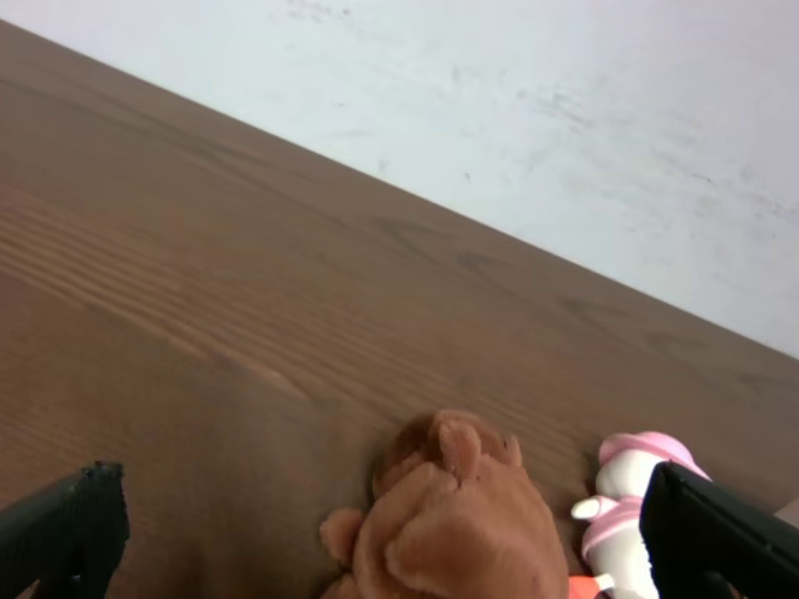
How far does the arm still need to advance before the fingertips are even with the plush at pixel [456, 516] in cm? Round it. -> 6 cm
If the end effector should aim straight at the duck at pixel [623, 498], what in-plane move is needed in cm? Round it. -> 14 cm to the right, 16 cm down
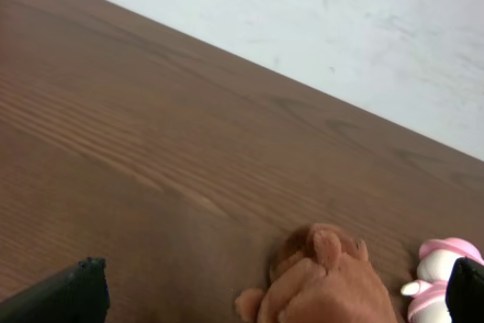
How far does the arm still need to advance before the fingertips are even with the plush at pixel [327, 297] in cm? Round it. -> 6 cm
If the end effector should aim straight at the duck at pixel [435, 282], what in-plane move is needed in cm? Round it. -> 14 cm to the right, 16 cm down
